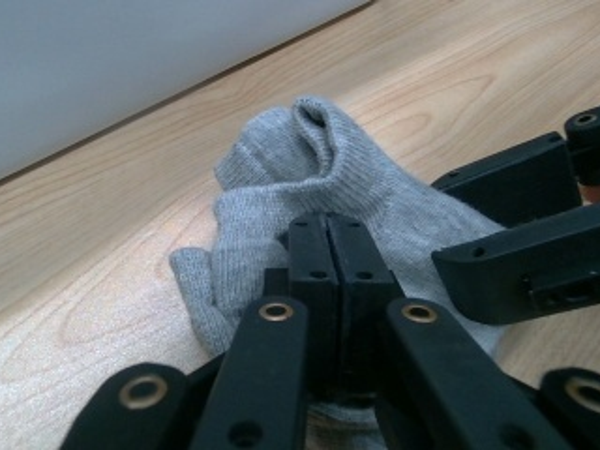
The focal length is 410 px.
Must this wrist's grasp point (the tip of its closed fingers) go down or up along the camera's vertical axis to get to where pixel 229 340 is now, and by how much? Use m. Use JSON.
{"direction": "down", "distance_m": 0.018}

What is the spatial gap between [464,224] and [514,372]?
0.04 m

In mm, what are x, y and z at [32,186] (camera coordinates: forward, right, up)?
(130, -88, 13)

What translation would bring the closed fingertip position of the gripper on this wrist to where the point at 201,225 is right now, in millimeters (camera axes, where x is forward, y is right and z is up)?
(11, -36, 7)

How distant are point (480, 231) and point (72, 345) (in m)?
0.11

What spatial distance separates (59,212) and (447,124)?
0.15 metres

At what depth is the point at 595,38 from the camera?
8.84 inches

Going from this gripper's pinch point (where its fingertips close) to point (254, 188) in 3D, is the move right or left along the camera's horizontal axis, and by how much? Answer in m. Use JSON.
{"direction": "left", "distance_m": 0.018}

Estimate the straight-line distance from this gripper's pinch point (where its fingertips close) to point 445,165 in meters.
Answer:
0.07

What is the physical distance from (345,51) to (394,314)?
0.520 feet

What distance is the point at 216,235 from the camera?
114 mm

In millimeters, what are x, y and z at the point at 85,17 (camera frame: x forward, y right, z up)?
(114, -62, 60)

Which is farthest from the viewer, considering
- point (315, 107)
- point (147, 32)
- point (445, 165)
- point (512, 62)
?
point (512, 62)

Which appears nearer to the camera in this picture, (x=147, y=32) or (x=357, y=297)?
(x=357, y=297)

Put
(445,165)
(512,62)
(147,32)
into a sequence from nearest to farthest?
(147,32)
(445,165)
(512,62)

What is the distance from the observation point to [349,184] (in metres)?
0.10

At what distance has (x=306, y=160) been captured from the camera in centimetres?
11.2

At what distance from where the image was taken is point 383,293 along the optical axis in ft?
0.25

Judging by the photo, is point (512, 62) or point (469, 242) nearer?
point (469, 242)

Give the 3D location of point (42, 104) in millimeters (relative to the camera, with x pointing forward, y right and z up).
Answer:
(121, -79, 37)

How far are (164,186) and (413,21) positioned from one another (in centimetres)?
16.3

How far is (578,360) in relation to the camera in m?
0.12

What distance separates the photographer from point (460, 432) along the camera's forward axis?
0.153ft

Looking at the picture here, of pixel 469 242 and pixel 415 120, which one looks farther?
pixel 415 120

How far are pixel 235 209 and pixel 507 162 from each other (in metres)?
0.08

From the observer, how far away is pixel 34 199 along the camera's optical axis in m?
0.13

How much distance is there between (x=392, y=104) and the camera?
0.17m
